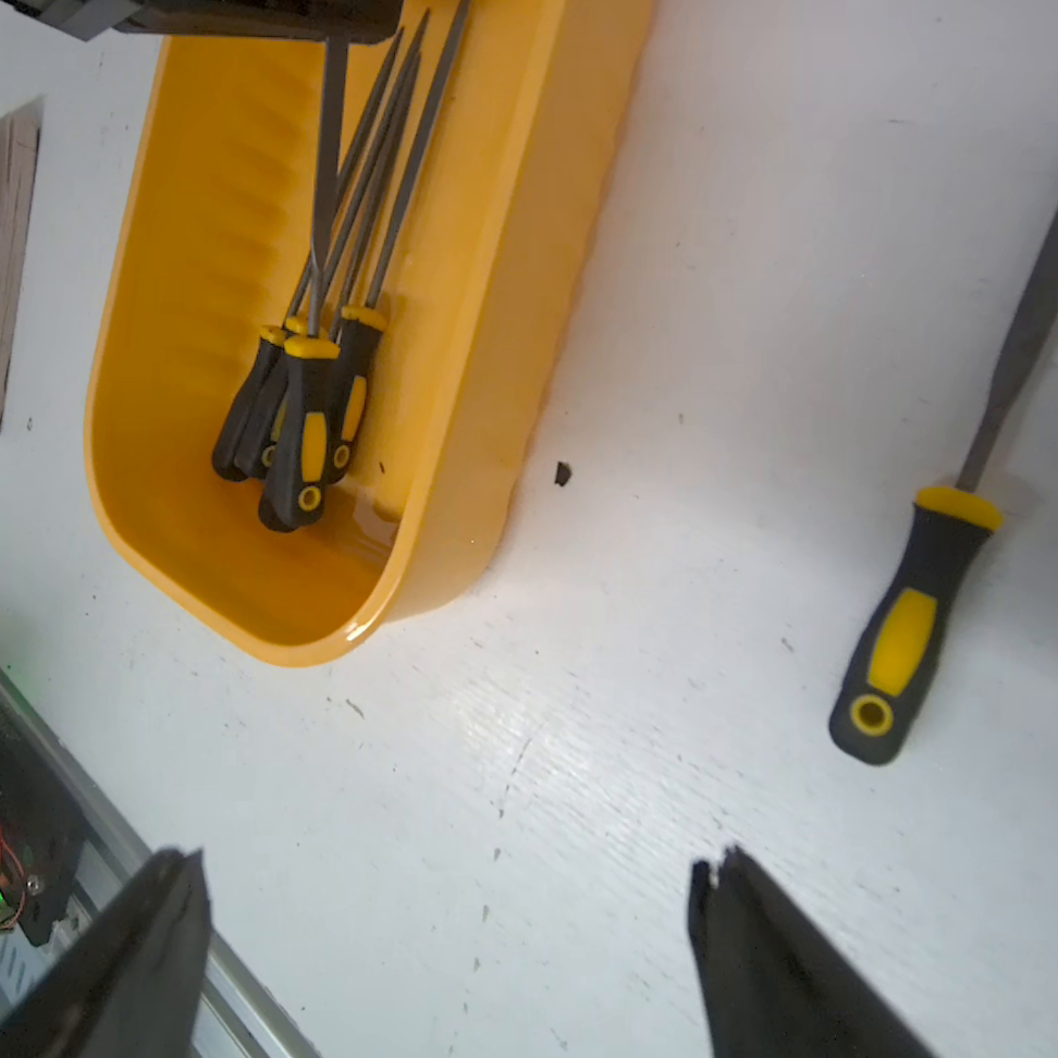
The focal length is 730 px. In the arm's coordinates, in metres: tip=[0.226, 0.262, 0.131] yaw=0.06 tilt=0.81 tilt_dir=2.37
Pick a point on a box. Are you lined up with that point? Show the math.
Box: at (529, 221)
Going straight down, the gripper lands at: (708, 720)
Gap right in the image: about -0.025 m
Gap up in the image: about 0.118 m
Image right, in the arm's axes = (cos(yaw), sin(yaw)) = (cos(0.06), sin(0.06)) = (0.998, 0.060)
Image up, in the arm's axes = (-sin(yaw), cos(yaw)) = (-0.060, 0.998)
Move = gap right * image right + gap up * image up = -0.025 * (0.998, 0.060) + 0.118 * (-0.060, 0.998) = (-0.032, 0.116) m
New position = tip + move = (0.226, 0.262) + (-0.032, 0.116) = (0.194, 0.378) m
Distance to move = sqrt((-0.032)^2 + 0.116^2) = 0.120 m
Lined up (within 0.02 m)? 0.120 >= 0.02, so no
